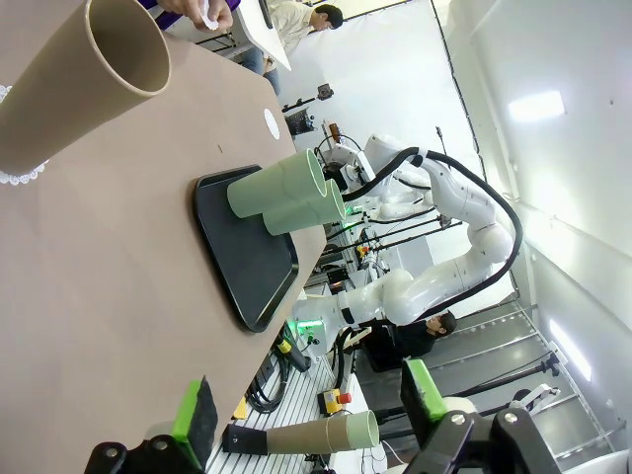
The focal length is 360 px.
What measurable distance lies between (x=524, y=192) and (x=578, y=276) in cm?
110.9

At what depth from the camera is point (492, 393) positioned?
8.566 feet

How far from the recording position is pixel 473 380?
3.083 metres

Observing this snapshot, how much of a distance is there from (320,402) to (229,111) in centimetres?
88.5

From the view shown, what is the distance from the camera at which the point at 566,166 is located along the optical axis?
2.447 metres

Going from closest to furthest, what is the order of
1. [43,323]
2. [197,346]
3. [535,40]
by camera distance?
[43,323], [197,346], [535,40]

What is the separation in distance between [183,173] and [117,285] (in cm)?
22.8

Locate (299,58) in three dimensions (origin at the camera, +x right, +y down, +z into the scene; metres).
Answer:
(-0.104, -1.777, 3.124)

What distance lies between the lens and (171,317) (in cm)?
37.7

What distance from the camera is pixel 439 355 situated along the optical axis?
3.471 m

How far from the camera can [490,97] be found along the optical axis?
11.067ft

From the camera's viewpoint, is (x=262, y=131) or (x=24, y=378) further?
(x=262, y=131)

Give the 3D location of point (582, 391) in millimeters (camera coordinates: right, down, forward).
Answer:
(2684, 1456, 2592)

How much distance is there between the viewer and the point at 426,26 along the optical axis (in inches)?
116.52

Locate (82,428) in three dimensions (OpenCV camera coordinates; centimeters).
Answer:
(-17.9, 14.5, 21.5)

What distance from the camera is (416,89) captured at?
3187 mm

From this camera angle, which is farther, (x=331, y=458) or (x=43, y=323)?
(x=331, y=458)

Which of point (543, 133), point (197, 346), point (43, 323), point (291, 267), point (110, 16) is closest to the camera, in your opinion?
point (110, 16)

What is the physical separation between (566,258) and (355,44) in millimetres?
2862

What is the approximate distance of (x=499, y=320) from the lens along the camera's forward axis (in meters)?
3.627

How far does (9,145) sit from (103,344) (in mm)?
184

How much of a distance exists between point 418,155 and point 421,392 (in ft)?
2.816

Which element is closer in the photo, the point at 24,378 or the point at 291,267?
the point at 24,378
